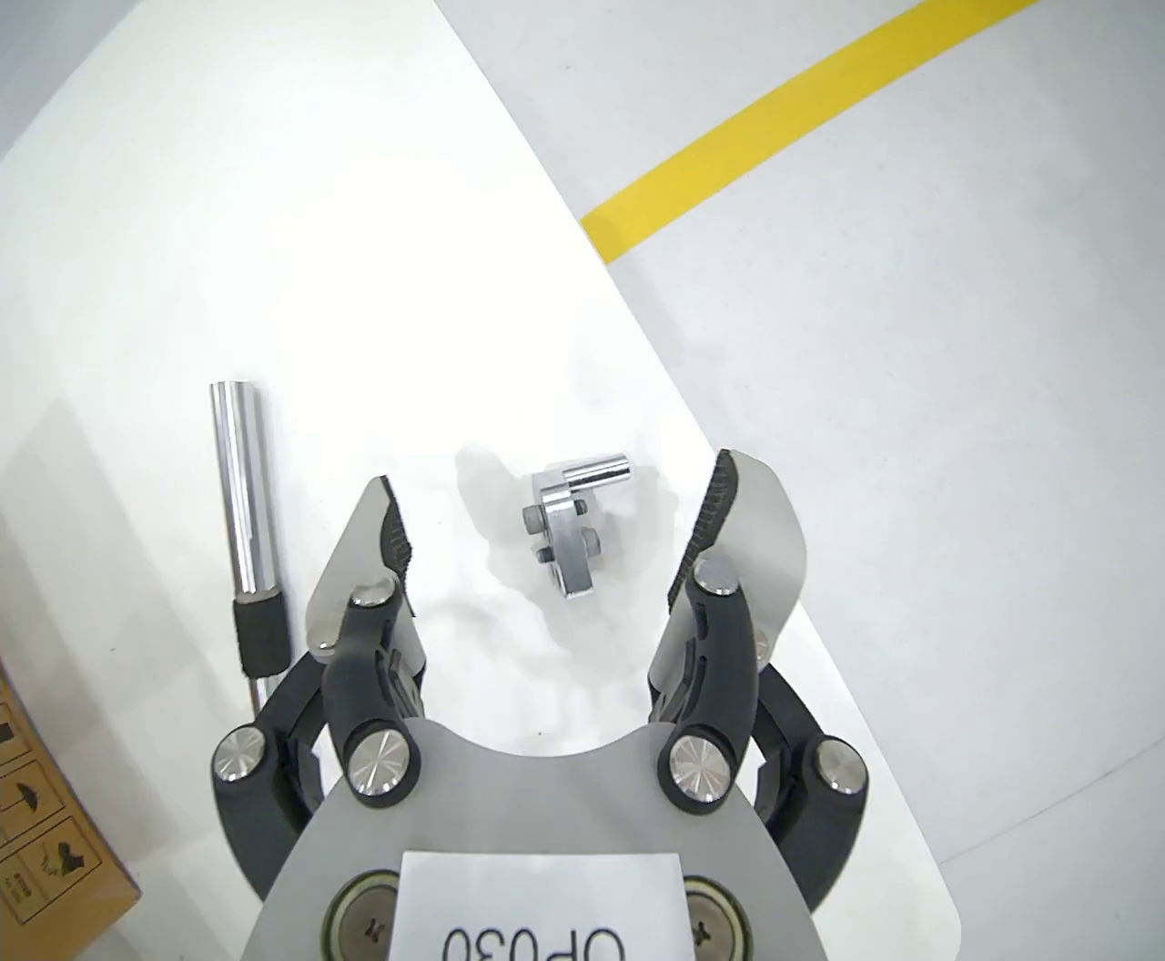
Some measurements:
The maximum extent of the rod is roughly 12.1 cm.
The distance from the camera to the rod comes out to 17.2 cm.
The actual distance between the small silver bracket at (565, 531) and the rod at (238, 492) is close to 13.3 cm.
